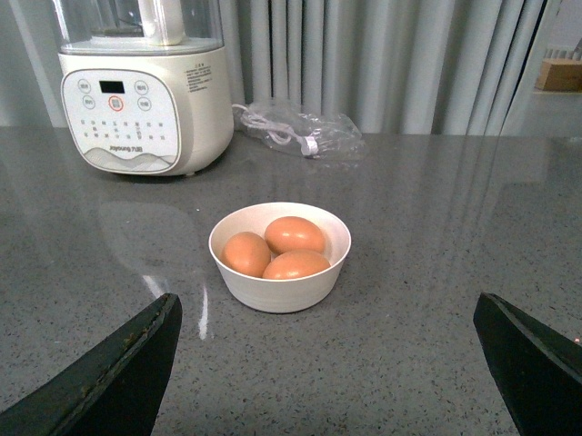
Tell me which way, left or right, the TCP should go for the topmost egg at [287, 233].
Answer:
left
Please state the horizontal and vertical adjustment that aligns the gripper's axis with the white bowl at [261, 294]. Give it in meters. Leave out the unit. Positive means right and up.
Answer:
-0.031, -0.114
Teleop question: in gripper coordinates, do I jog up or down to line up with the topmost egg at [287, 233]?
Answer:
down
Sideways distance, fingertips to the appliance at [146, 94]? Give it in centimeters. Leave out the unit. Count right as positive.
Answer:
-18.3
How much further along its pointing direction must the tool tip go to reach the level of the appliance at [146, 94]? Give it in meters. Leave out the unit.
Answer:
0.373
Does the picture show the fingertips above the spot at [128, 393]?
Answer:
yes
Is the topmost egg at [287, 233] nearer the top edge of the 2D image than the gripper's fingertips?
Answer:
yes
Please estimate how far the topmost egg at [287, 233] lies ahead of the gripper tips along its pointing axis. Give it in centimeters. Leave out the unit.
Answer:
20.3
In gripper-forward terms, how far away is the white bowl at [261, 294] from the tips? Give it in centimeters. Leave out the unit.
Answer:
13.4
